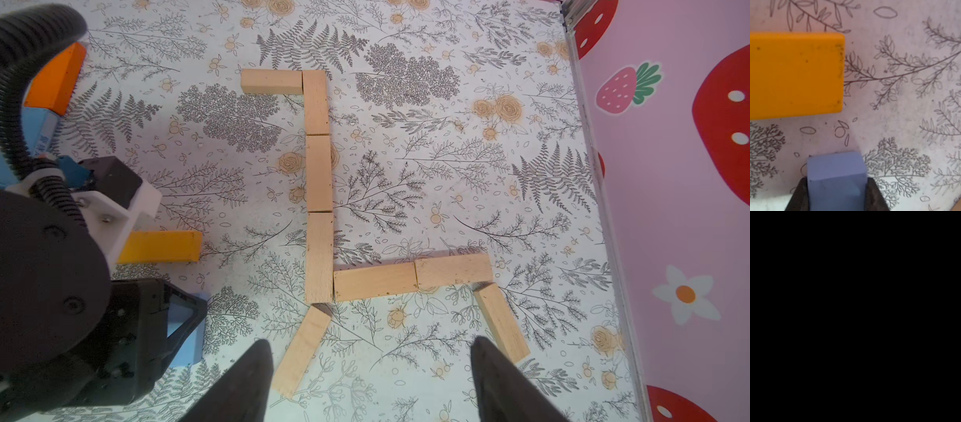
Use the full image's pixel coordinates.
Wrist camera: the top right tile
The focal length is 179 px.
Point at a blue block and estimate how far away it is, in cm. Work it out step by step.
Position in the image: (836, 175)
Endpoints: (809, 195), (865, 193)
Apparent size = √((865 - 809)² + (195 - 193)²) = 56 px
Real size ≈ 2.6 cm
Depth = focal length × real size / apparent size = 179 × 2.6 / 56 = 8.3 cm
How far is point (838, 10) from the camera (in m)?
0.071
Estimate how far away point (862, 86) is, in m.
0.084
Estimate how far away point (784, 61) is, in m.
0.062
